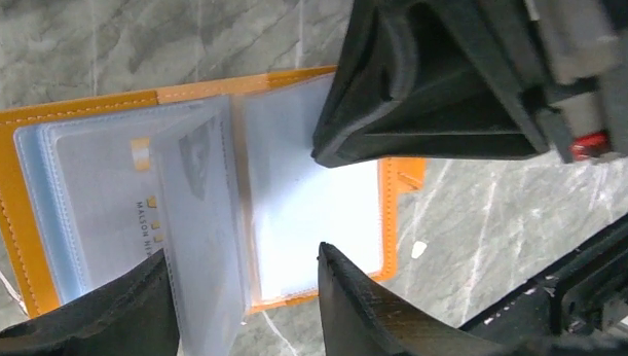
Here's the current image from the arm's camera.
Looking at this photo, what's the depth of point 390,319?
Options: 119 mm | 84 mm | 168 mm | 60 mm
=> 84 mm
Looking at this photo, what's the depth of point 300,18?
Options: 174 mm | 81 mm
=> 174 mm
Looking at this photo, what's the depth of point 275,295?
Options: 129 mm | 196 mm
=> 196 mm
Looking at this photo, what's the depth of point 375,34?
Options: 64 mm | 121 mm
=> 121 mm
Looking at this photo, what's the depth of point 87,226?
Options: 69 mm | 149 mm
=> 149 mm
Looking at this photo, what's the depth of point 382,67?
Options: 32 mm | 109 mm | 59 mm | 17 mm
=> 109 mm
